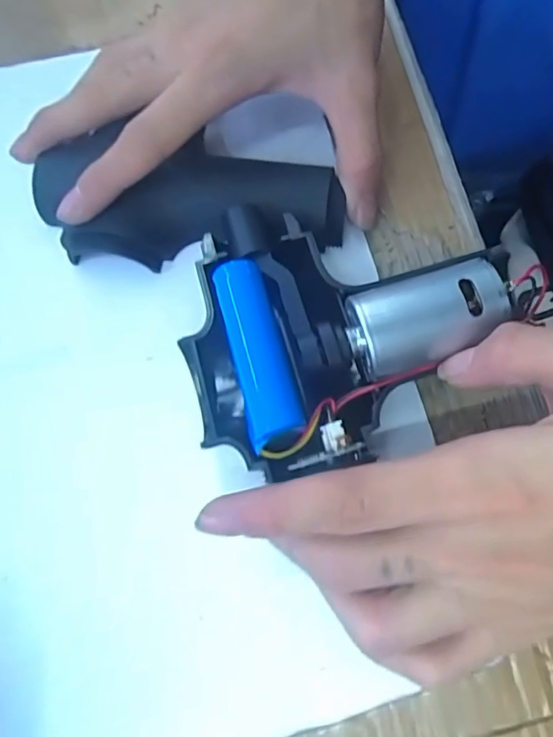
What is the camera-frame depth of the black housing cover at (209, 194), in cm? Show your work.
Edges: (33, 184), (346, 215)
Actual span across the line of sight ~ 14.5 cm
Span in the image = sqrt((346 - 33)**2 + (215 - 184)**2) = 315 px
Focal length ~ 530 px
Distance from the camera = focal length * actual span / span in the image = 530 * 14.5 / 315 = 24.4 cm
